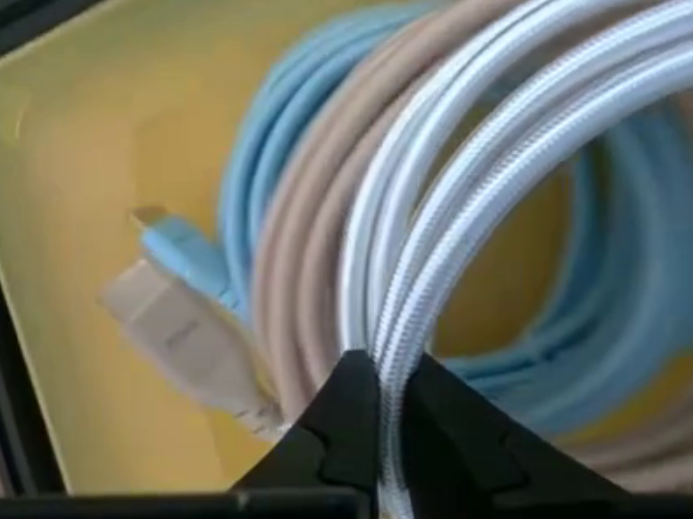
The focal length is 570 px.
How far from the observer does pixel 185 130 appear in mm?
217

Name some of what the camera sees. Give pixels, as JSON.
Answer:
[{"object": "beige cable", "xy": [290, 267]}, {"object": "white cable", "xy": [535, 144]}, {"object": "light blue cable", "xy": [290, 109]}]

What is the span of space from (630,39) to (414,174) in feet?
0.130

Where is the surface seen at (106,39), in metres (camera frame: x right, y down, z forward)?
(-0.090, -0.082, 0.210)

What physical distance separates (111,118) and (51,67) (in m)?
0.027

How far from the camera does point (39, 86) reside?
205 millimetres

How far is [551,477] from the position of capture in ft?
0.202

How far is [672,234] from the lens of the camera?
0.470 feet

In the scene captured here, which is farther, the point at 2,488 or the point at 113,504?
the point at 2,488

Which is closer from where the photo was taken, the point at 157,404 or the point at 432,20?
the point at 432,20

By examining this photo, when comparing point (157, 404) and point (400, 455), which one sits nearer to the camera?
point (400, 455)

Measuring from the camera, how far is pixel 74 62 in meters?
0.210

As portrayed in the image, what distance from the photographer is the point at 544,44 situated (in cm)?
10.1

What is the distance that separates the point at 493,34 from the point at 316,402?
0.230 feet

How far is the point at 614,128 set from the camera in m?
0.141

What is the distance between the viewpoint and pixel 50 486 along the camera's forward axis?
23.2 cm

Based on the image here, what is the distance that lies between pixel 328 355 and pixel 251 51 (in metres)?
0.130

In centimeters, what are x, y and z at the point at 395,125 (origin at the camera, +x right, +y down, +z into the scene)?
(0.9, -2.5, 10.5)
